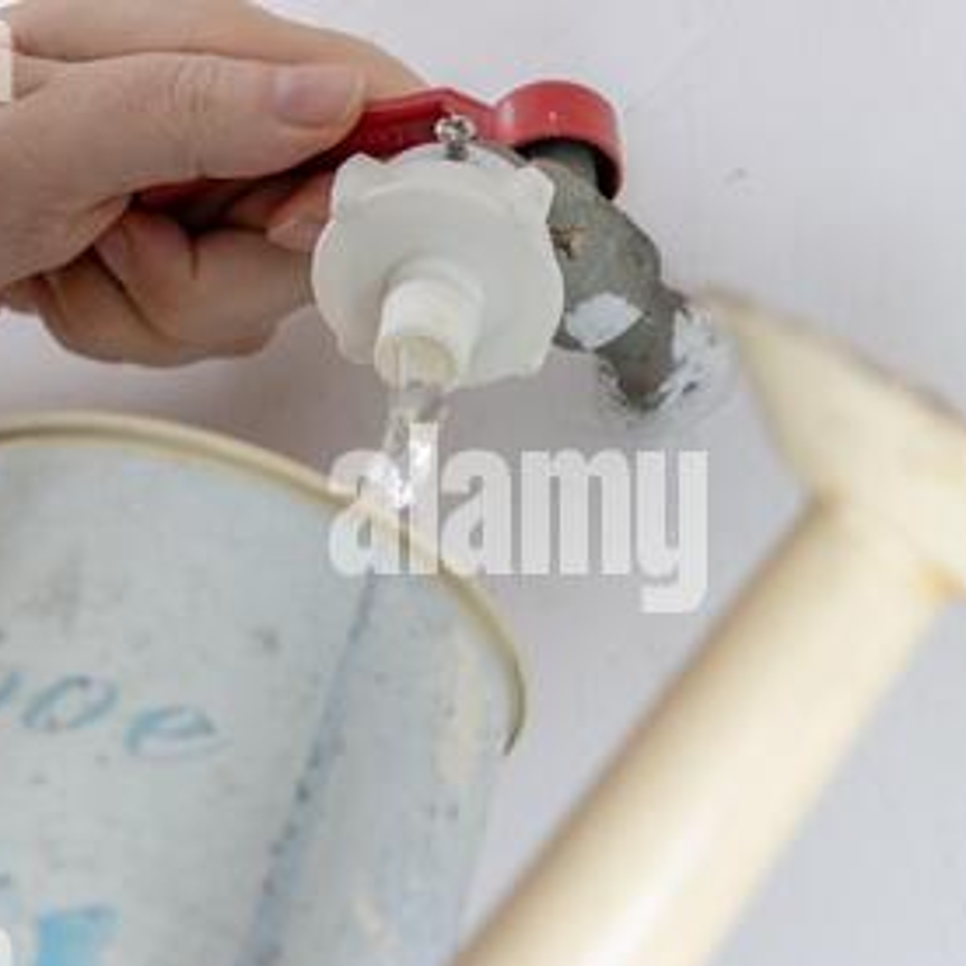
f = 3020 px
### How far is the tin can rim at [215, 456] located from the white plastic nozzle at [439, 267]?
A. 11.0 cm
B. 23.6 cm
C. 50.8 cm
A

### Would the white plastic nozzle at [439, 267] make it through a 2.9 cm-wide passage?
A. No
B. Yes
A

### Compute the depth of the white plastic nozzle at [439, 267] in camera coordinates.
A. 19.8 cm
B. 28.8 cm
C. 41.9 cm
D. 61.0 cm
D

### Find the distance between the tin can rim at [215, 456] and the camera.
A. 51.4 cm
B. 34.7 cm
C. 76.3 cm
A

